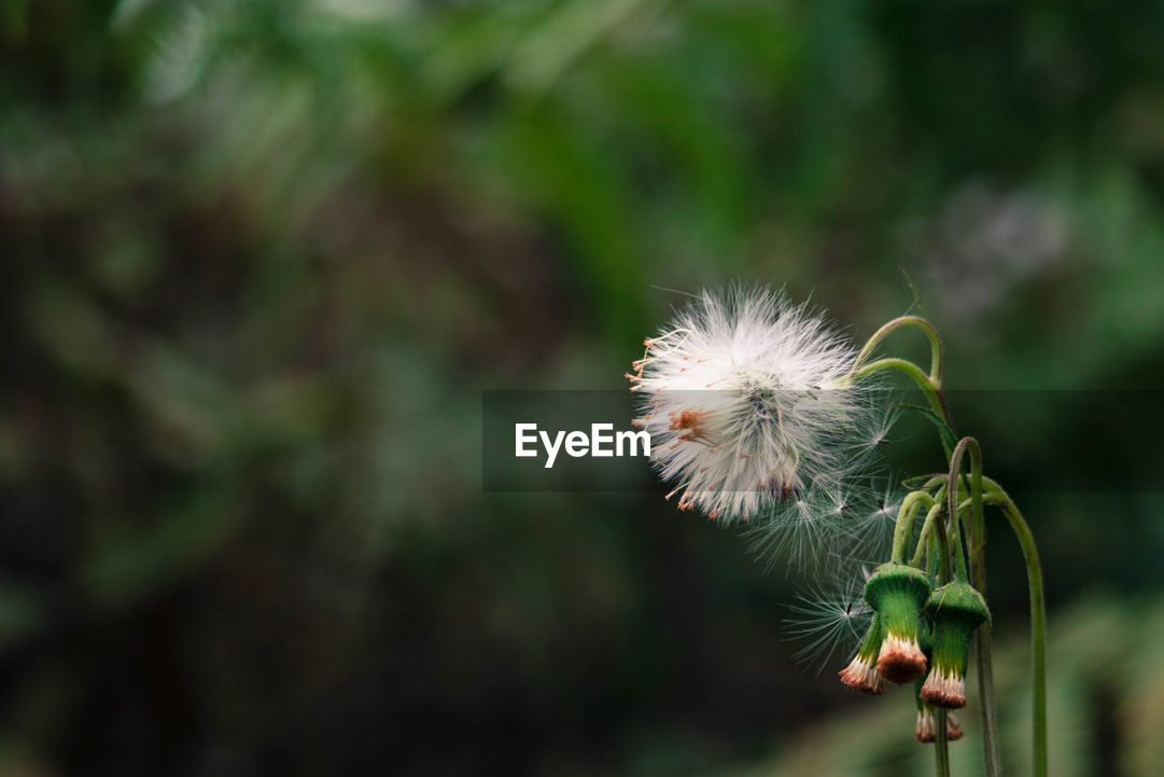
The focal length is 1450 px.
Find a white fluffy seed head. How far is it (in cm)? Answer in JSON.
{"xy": [756, 412], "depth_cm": 15.9}
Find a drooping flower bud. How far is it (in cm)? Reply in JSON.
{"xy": [951, 640], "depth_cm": 14.0}
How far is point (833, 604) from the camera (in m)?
0.164
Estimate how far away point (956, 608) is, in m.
0.139
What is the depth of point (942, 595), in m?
0.140
